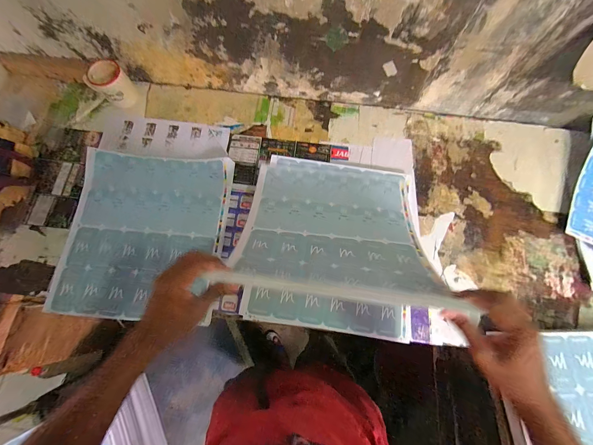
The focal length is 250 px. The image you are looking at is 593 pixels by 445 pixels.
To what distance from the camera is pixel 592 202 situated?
25.27 inches

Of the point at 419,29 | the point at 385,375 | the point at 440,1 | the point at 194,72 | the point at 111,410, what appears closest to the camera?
the point at 111,410

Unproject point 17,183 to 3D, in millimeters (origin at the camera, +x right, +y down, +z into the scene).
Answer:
(-695, -96, 629)

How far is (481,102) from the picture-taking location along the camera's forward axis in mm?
696

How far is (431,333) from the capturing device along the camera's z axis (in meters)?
0.55

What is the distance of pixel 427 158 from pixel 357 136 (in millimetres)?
198

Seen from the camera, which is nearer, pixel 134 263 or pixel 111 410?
pixel 111 410

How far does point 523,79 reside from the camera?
0.62 meters

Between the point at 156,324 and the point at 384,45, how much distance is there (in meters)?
0.70

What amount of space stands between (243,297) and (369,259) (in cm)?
28.2

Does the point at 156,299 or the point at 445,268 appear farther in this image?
the point at 445,268

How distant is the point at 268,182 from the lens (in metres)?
0.61

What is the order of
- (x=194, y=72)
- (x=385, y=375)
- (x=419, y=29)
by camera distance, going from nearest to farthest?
(x=419, y=29) → (x=194, y=72) → (x=385, y=375)

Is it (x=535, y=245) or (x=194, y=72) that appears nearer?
(x=535, y=245)

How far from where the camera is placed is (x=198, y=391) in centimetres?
110.5

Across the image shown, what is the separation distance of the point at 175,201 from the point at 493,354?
658 millimetres

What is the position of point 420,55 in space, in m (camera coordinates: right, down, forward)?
(0.289, -0.388, 0.588)

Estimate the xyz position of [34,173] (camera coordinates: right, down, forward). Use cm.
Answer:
(-66.9, -12.5, 64.7)

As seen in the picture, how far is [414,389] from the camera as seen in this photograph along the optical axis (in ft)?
2.33

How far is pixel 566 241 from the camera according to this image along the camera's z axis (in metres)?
0.62

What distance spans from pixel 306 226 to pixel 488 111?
25.50 inches

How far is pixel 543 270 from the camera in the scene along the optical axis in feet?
1.97

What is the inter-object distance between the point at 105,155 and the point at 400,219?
2.432 ft
